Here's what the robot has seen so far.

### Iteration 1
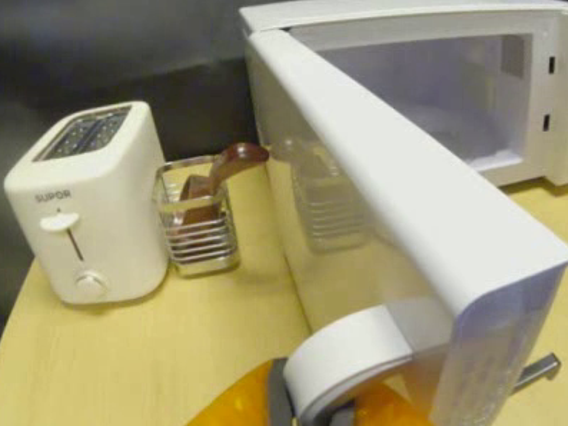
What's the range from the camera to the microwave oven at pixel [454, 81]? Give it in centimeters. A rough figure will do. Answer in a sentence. The depth at the microwave oven at pixel [454, 81] is 65 centimetres.

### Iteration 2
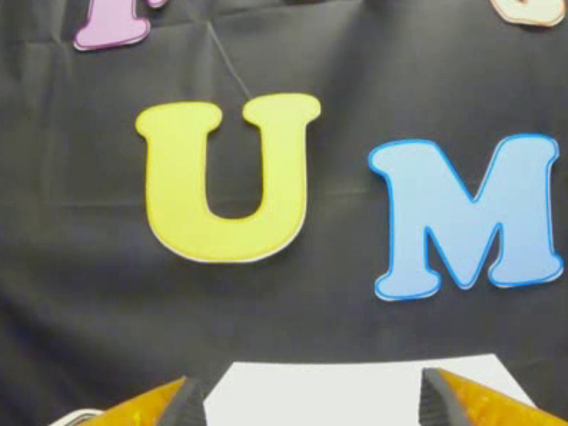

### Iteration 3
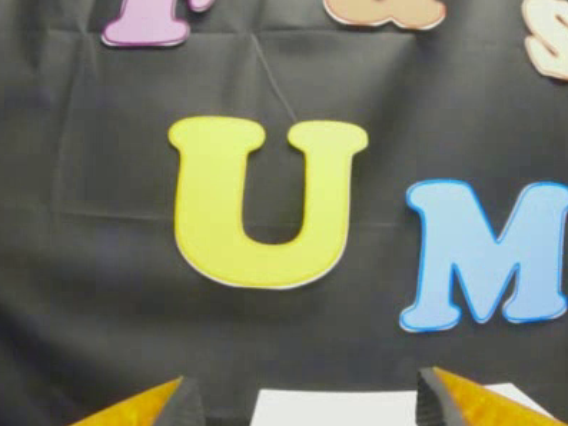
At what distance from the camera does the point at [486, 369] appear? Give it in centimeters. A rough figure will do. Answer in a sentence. The point at [486, 369] appears at a camera distance of 77 centimetres.
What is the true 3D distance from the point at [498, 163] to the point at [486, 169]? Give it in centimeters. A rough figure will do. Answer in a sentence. The point at [486, 169] lies at a distance from the point at [498, 163] of about 3 centimetres.
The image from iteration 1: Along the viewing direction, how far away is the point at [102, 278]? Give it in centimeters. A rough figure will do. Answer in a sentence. The range from the camera to the point at [102, 278] is 45 centimetres.

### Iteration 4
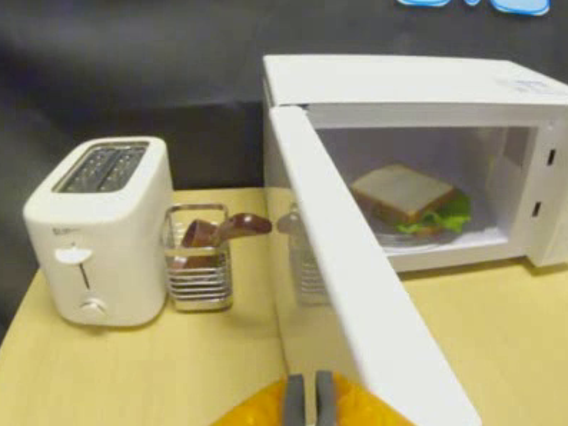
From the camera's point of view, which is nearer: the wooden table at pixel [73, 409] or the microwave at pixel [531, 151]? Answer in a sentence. When the wooden table at pixel [73, 409] and the microwave at pixel [531, 151] are compared by distance to the camera, the closer is the wooden table.
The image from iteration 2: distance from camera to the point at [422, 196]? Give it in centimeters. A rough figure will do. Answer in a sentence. The estimated depth of the point at [422, 196] from the camera is 78 centimetres.
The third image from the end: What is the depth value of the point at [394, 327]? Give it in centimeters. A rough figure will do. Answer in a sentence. The depth at the point at [394, 327] is 77 centimetres.
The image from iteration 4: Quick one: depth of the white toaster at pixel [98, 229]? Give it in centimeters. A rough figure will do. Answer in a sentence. The estimated depth of the white toaster at pixel [98, 229] from the camera is 44 centimetres.
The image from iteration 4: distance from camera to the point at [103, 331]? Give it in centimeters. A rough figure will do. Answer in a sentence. Along the camera's viewing axis, the point at [103, 331] is 52 centimetres out.
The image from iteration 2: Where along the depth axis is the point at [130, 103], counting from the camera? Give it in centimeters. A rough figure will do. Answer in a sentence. Along the camera's viewing axis, the point at [130, 103] is 86 centimetres out.
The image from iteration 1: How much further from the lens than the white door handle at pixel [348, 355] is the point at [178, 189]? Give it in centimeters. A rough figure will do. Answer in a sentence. How much farther the point at [178, 189] is than the white door handle at pixel [348, 355] from the camera: 43 centimetres.
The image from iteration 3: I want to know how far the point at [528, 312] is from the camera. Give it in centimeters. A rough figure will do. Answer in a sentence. The distance between the lens and the point at [528, 312] is 78 centimetres.
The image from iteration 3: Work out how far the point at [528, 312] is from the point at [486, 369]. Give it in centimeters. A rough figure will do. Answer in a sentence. The distance of the point at [528, 312] from the point at [486, 369] is about 15 centimetres.
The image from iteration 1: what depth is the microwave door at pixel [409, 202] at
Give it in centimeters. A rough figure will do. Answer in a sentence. The distance from the camera to the microwave door at pixel [409, 202] is 12 centimetres.
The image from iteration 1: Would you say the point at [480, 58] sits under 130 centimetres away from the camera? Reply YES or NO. YES
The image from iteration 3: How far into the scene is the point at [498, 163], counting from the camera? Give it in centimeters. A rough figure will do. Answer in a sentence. The distance between the lens and the point at [498, 163] is 81 centimetres.
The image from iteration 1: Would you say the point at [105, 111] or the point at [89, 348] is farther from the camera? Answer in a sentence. From the camera's viewpoint, the farther of the point at [105, 111] and the point at [89, 348] is the point at [105, 111].
